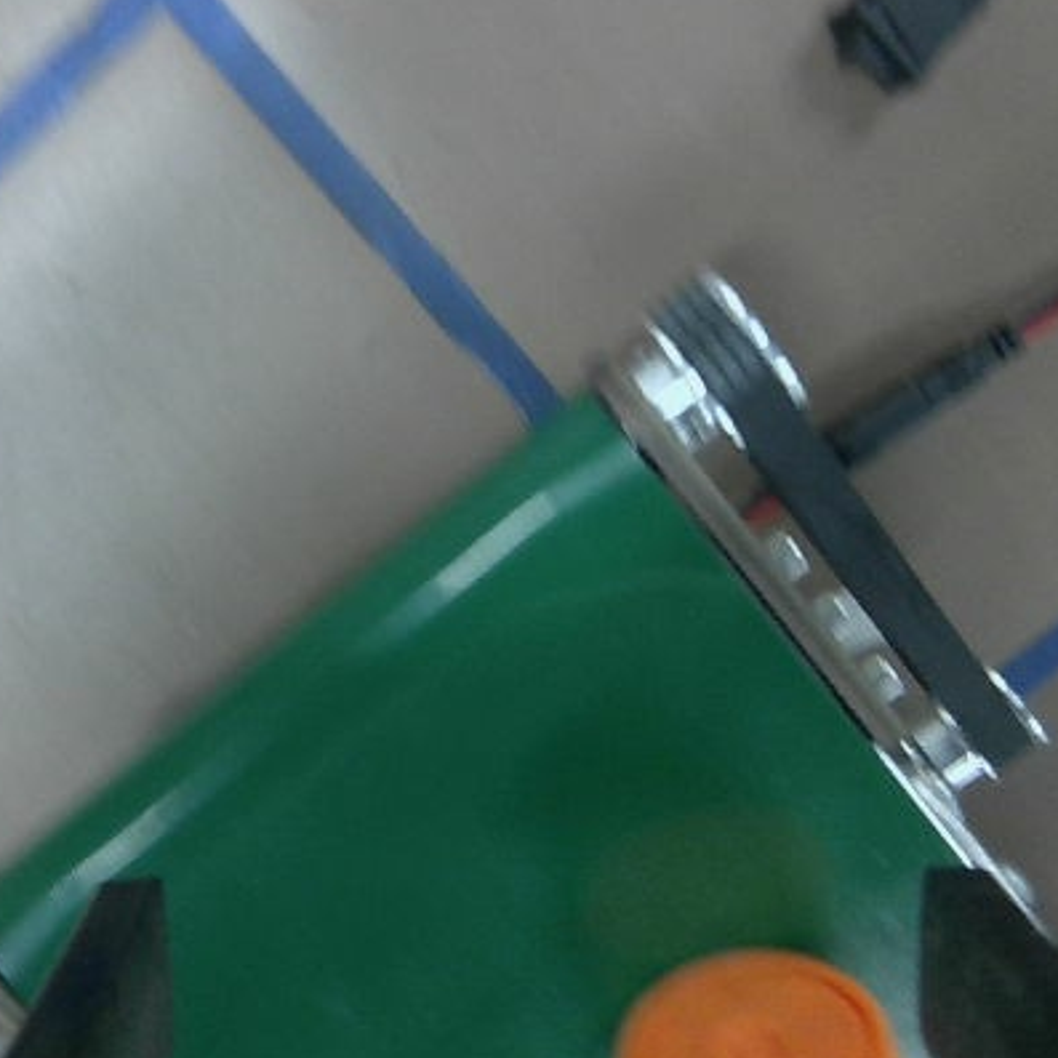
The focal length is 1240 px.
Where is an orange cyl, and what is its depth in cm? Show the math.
Position in the image: (744, 1019)
Edges: (624, 1022), (886, 1022)
Apparent size = 886 - 624 = 262 px
Physical size ~ 4.8 cm
Depth = focal length * physical size / apparent size = 1240 * 4.8 / 262 = 22.7 cm
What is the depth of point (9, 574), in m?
0.28
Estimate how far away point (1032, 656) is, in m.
0.29
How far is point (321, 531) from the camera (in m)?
0.28
